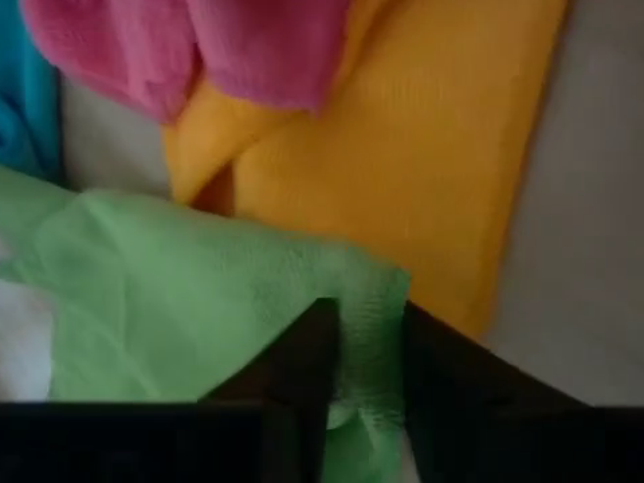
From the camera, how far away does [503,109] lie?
0.098 m

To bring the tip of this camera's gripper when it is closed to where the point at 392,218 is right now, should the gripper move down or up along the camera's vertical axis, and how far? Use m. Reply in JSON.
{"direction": "up", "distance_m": 0.027}

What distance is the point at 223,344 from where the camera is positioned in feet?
0.510

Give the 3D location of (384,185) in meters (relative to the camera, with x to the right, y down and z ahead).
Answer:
(0.017, -0.015, 0.121)

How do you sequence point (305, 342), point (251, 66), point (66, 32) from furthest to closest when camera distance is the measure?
point (66, 32) > point (251, 66) > point (305, 342)

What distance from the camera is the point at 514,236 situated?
10.4cm

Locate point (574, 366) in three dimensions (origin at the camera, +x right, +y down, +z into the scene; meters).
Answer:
(0.061, 0.030, 0.103)

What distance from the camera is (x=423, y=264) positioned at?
0.119m

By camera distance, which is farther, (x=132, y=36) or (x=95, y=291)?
(x=95, y=291)

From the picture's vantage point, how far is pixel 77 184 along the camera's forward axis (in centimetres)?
24.5

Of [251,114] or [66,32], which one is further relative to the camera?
[66,32]

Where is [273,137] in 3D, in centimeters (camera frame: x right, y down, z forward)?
(-1.5, -3.2, 13.3)

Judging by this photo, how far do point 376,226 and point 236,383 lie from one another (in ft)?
0.238

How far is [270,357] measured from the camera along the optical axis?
0.234 feet

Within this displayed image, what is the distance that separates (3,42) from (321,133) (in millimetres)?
217

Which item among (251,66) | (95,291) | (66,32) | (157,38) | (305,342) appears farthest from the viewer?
(95,291)

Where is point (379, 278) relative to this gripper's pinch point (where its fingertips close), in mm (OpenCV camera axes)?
(2, -11, -3)

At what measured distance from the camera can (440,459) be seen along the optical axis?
0.227 ft

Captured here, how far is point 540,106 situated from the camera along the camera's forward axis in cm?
9.6

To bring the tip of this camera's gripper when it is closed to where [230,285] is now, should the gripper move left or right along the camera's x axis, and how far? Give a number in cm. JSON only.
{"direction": "left", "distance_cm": 4.2}

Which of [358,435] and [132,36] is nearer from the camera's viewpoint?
[358,435]

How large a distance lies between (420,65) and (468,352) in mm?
69

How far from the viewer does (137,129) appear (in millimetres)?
199

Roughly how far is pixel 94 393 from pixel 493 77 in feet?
0.883

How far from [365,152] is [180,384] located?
12.7 centimetres

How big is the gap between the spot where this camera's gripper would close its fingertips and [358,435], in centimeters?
3.3
